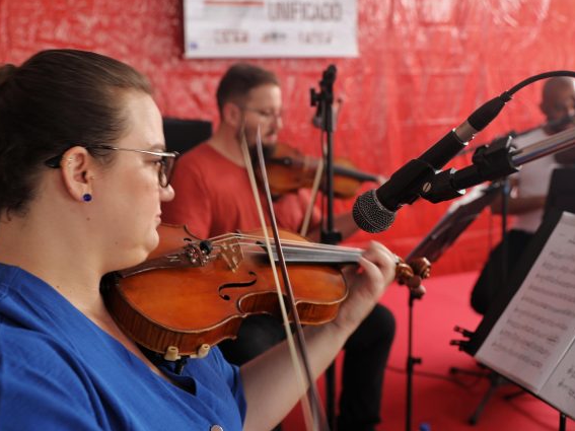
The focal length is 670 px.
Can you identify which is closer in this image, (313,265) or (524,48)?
(313,265)

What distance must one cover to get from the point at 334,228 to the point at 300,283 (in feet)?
2.84

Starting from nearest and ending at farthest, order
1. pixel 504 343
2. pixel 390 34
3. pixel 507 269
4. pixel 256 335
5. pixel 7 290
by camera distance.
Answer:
pixel 7 290
pixel 504 343
pixel 256 335
pixel 507 269
pixel 390 34

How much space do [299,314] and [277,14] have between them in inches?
125

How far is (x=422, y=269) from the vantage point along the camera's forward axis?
1682 millimetres

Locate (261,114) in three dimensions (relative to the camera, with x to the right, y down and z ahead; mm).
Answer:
(-106, -406, 2650)

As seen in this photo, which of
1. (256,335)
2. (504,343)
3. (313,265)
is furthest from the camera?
(256,335)

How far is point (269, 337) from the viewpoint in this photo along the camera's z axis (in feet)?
7.65

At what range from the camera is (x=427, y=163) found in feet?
3.32

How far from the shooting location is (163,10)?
4.11 m

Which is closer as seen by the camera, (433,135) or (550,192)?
(550,192)

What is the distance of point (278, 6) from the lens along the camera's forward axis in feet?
14.1

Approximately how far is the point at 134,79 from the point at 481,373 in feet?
8.72

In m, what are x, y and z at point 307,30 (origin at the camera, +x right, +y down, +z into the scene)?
(0.13, -1.23, 4.41)

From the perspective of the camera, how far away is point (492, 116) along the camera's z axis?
1.01 m

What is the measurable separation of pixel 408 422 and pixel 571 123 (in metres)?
1.70

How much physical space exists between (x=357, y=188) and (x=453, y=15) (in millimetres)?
2142

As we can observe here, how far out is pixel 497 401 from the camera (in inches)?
118

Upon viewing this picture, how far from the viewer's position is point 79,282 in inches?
41.1

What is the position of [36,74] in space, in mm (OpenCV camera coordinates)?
(-383, -215, 994)

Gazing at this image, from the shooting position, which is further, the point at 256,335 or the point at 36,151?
the point at 256,335

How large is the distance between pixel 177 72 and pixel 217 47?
0.98 feet

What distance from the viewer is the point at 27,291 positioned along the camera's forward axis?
902mm
